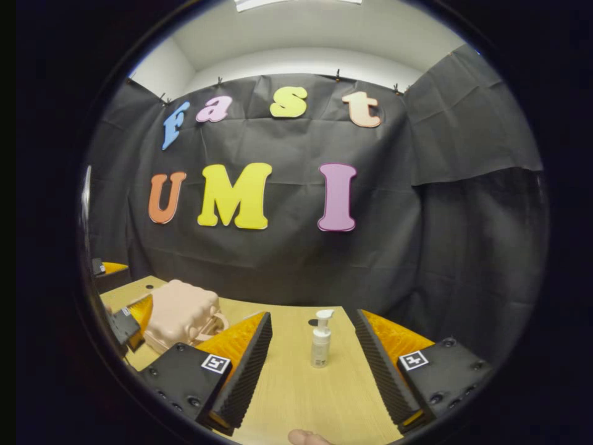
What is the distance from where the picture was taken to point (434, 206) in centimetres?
79.0

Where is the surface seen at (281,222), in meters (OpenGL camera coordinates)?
(-0.066, 0.004, -0.887)

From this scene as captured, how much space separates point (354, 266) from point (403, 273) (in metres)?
0.267

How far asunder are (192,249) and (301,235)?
0.559 metres

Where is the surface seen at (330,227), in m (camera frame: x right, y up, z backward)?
(0.148, -0.024, -0.879)

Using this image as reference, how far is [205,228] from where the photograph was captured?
913mm

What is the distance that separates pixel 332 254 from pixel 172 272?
2.849 feet

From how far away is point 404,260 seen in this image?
0.871 m

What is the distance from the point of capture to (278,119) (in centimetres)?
89.6

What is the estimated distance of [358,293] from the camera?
88.0 cm

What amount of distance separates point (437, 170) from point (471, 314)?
727 mm

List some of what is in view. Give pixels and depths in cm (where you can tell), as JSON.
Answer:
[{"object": "light wooden tabletop", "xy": [300, 395]}, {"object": "small white pump bottle", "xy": [321, 339], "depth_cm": 41.2}, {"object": "suitcase", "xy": [183, 313]}]

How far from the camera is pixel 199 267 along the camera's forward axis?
2.949ft

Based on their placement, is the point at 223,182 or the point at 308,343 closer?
the point at 308,343

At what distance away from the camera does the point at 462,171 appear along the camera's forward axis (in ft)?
1.948

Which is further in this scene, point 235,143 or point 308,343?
point 235,143

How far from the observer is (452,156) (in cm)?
63.6

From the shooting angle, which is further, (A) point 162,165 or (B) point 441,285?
(A) point 162,165
